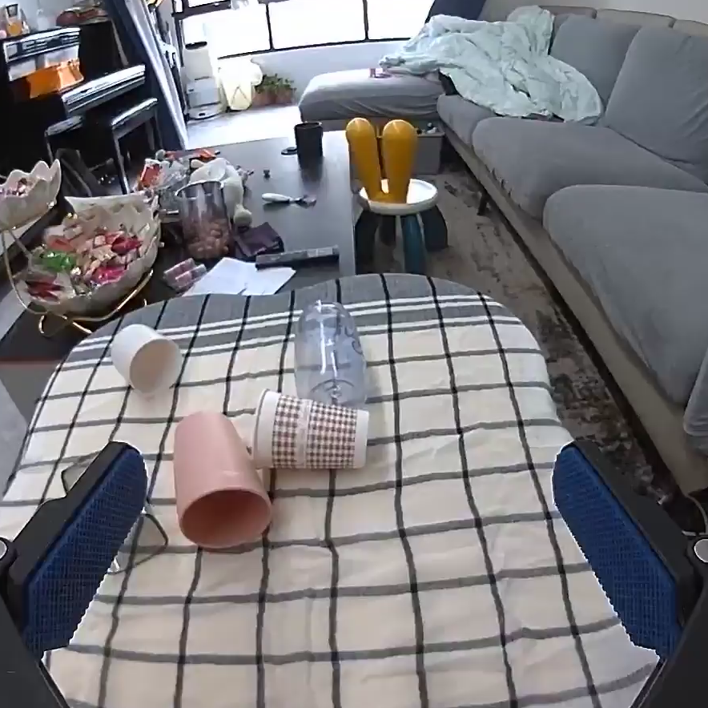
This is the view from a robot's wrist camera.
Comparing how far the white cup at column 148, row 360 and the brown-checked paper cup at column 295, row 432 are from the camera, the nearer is the brown-checked paper cup.
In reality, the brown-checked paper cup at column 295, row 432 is 5.7 cm wide.
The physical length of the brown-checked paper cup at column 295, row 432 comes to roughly 9.2 cm.
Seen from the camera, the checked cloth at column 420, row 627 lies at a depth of 29.2 cm.
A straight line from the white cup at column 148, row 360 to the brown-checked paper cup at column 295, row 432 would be 20.4 cm long.
